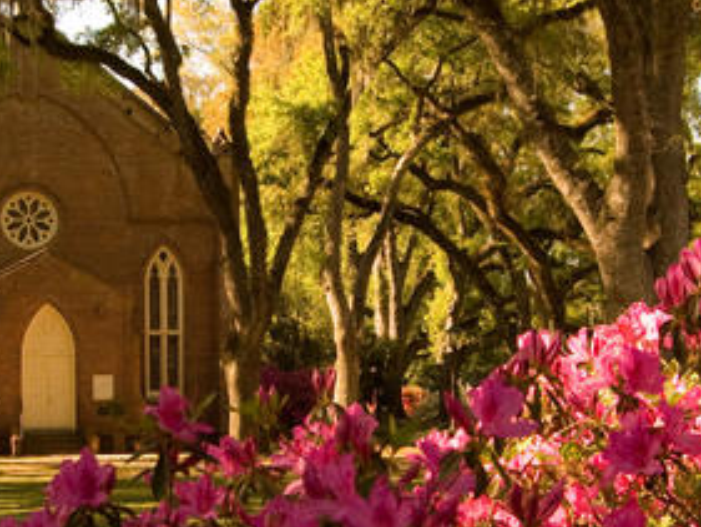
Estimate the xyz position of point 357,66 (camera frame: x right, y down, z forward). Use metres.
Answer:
(0.11, -3.06, 23.27)

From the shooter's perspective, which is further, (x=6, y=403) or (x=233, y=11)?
(x=6, y=403)

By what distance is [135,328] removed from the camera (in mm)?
39142

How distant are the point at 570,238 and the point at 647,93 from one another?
55.3ft

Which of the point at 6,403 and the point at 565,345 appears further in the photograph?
the point at 6,403

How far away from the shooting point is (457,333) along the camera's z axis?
1592 inches

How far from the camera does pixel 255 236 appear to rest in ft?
79.9

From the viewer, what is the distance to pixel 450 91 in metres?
27.6

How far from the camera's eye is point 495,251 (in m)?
37.0

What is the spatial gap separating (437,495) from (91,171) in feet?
129

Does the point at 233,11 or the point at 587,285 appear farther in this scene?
the point at 587,285

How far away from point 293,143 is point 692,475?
26556mm

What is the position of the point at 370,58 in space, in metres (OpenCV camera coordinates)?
(0.29, -3.03, 22.18)

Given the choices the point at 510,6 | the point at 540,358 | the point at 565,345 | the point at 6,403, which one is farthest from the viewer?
the point at 6,403

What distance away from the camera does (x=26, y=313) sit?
37641mm

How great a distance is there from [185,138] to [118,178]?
59.0ft

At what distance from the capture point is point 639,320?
3.50m

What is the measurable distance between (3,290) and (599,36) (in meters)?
20.6

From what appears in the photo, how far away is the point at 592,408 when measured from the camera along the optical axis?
10.8 ft

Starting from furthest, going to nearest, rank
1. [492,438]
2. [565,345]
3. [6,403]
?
[6,403] → [565,345] → [492,438]

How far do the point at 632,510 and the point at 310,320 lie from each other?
185 ft

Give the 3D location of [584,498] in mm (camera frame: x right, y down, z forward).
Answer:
(540, 540, 3363)

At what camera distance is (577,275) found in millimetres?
36683
